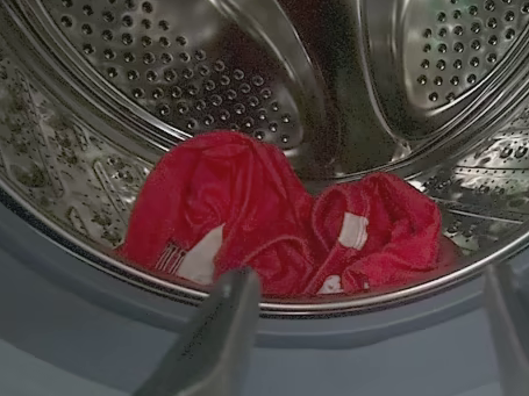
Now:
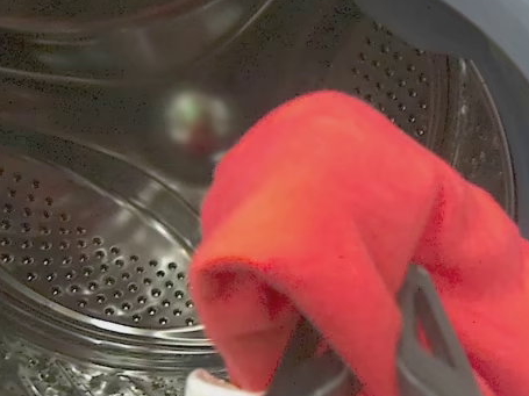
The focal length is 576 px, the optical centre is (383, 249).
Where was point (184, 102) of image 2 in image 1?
out of view
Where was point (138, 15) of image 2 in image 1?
out of view
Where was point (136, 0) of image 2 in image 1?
out of view
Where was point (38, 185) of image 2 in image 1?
out of view
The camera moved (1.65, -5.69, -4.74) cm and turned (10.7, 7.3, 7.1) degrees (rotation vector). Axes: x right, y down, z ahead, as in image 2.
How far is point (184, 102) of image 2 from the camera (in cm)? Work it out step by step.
In image 1: out of view, so can't triangulate
Depth by eye ≈ 52.1 cm
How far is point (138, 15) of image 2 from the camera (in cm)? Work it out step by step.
In image 1: out of view, so can't triangulate
Depth by eye ≈ 47.5 cm
